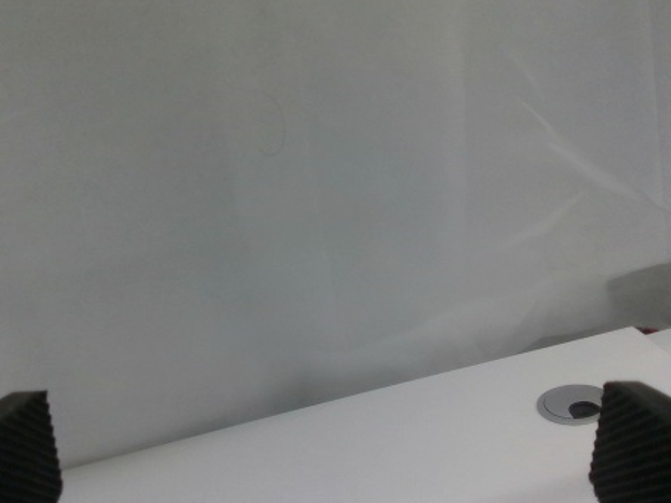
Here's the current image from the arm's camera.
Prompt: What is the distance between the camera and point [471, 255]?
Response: 64.4 centimeters

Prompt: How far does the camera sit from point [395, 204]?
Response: 61.0 centimeters

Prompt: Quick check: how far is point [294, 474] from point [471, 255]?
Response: 26.5 centimeters

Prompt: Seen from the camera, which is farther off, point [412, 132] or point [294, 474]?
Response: Point [412, 132]

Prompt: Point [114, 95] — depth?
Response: 53.1 centimeters

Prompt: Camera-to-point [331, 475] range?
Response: 50.6 centimeters

